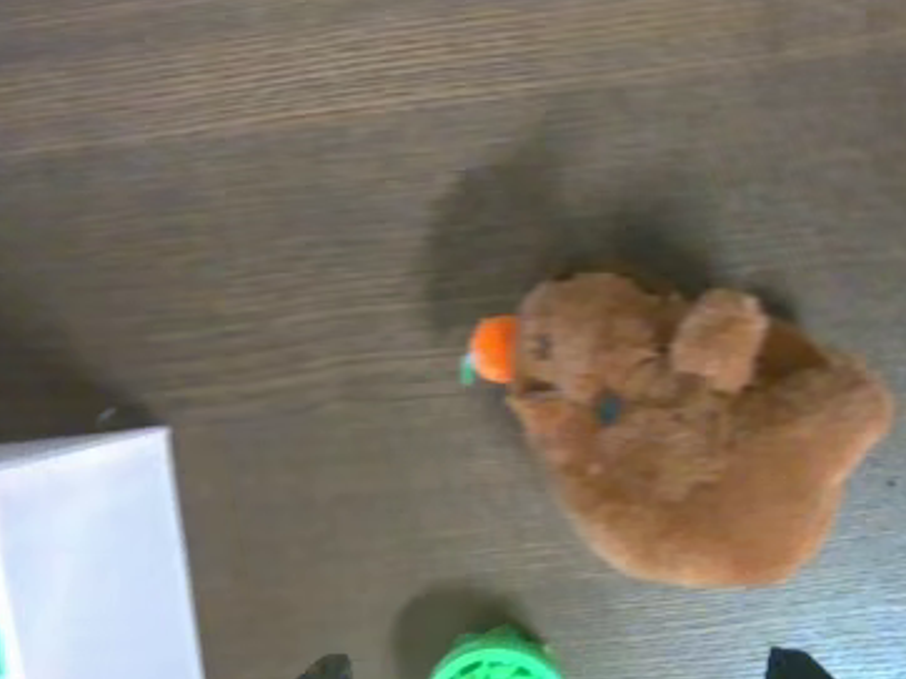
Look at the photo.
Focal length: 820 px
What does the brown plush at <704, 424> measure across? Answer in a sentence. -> The true width of the brown plush at <704, 424> is 9.9 centimetres.
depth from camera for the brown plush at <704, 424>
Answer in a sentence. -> Seen from the camera, the brown plush at <704, 424> lies at a depth of 22.3 centimetres.
